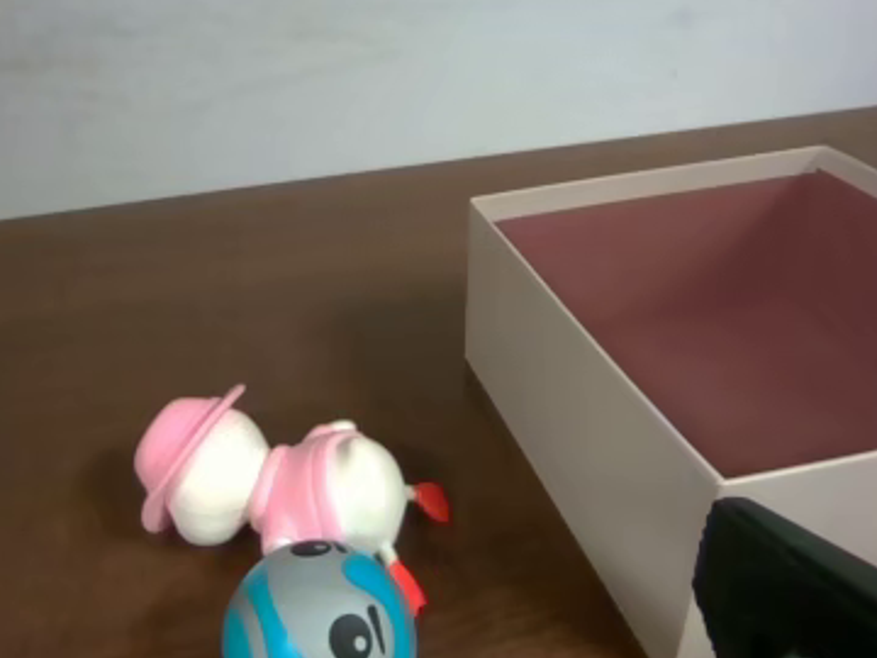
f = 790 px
### quick check: the box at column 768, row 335 left or right of the tool tip
right

### what in-plane offset gets the end effector aligned with the blue-and-grey ball toy at column 317, row 620 in the wrist cam view
Report lengths in mm.
left 3 mm / down 113 mm

### By how much should the gripper move forward to bring its tips level with the box in mm?
285 mm

### What's the approach distance from the fingertips to the pink toy at column 317, row 491 in mm?
149 mm

### how much do we shift the wrist sideways to center the fingers on the pink toy at column 317, row 491
Report lengths in mm.
left 4 mm

### How far past the fingertips, in the pointing direction, is the blue-and-grey ball toy at column 317, row 620 in mm?
83 mm

